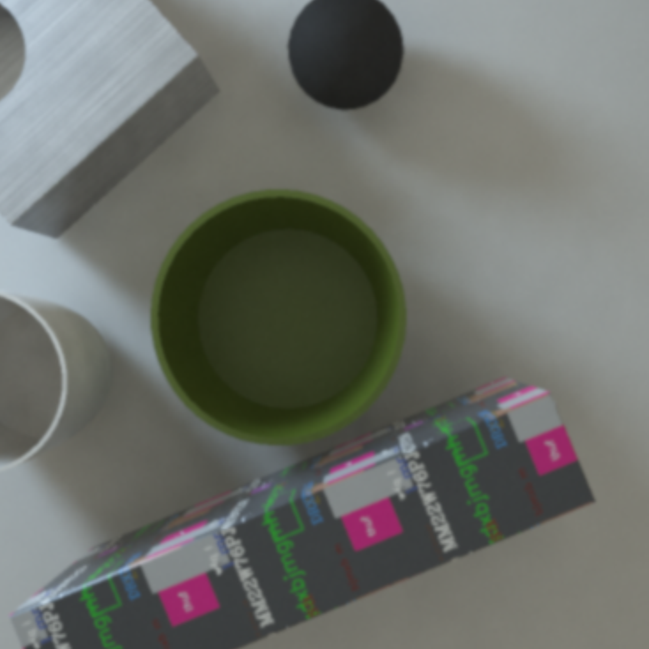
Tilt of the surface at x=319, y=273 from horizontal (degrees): 0°
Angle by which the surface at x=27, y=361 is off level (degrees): 0°
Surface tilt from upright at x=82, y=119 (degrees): 90°
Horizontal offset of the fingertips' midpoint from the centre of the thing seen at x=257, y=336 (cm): 7 centimeters
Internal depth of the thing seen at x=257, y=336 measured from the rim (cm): 5 centimeters
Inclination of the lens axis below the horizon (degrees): 88°
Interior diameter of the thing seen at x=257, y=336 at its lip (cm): 11 centimeters
